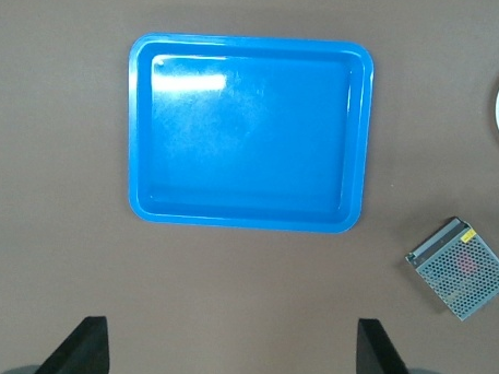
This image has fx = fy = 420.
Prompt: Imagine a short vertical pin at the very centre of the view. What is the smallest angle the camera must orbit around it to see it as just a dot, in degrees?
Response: 11

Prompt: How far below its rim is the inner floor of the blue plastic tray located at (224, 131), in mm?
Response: 29

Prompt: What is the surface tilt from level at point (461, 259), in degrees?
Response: 4

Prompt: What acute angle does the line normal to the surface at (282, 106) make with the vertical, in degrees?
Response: 0

